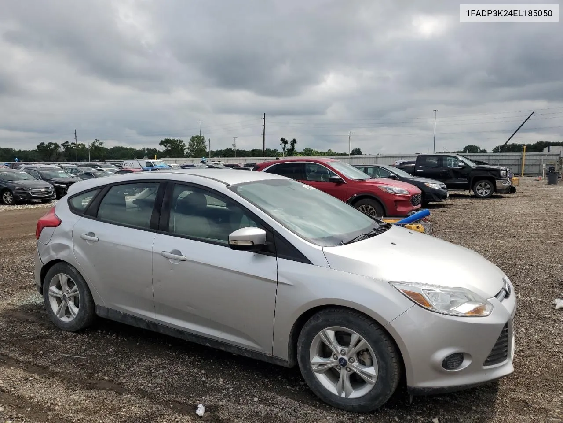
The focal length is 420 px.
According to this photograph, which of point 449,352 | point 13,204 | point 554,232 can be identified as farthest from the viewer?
point 13,204

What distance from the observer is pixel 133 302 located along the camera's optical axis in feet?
12.1

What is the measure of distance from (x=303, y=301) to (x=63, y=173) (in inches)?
889

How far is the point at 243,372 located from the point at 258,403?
0.46 meters

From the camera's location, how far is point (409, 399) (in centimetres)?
298

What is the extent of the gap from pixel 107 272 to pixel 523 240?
26.2ft

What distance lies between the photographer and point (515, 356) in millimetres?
3613

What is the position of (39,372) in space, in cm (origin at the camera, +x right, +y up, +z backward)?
(-195, -130, -343)

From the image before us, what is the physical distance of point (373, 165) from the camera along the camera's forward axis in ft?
50.6

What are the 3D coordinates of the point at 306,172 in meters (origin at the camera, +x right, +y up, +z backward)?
(0.63, 0.99, -10.81)

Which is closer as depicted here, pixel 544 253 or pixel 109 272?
pixel 109 272

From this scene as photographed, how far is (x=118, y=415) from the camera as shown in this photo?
112 inches

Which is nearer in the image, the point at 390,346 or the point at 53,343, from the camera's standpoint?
the point at 390,346

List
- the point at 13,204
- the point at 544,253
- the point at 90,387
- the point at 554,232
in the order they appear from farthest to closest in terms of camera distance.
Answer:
the point at 13,204, the point at 554,232, the point at 544,253, the point at 90,387

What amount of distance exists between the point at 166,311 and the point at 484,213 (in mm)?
11959

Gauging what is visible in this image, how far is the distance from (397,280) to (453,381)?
2.31ft

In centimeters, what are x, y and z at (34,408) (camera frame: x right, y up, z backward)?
(-171, -136, -294)

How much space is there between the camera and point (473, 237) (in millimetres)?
8945

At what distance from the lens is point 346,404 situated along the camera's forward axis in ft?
9.27

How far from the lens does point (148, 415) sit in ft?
9.34

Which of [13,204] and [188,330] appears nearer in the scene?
[188,330]

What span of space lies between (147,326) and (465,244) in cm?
656

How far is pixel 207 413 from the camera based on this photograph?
2857 mm
